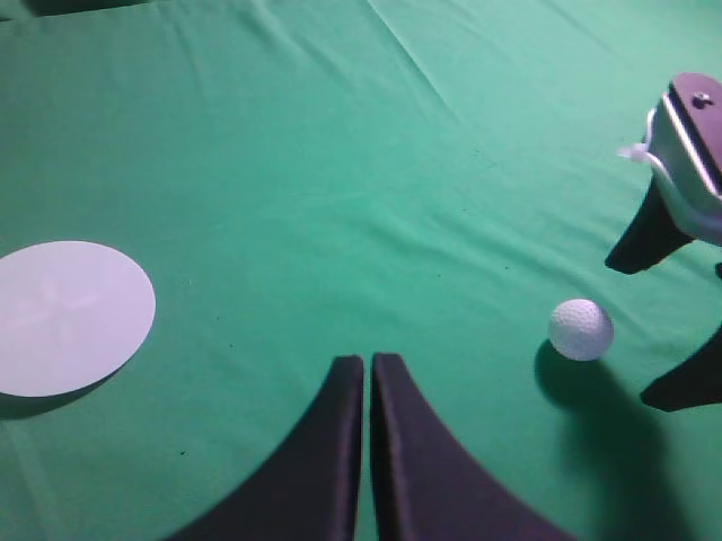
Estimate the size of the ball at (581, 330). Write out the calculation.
Real span ≈ 3.9 cm
Endpoints: (581, 299), (581, 361)
Apparent span = 361 - 299 = 62 px
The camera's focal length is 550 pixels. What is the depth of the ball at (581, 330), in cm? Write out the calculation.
Distance from the camera = focal length * real span / apparent span = 550 * 3.9 / 62 = 34.6 cm
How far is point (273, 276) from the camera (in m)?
0.403
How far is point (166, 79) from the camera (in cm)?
55.1
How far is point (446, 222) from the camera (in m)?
0.447
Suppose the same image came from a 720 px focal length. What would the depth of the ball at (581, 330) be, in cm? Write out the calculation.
Distance from the camera = focal length * real span / apparent span = 720 * 3.9 / 62 = 45.3 cm
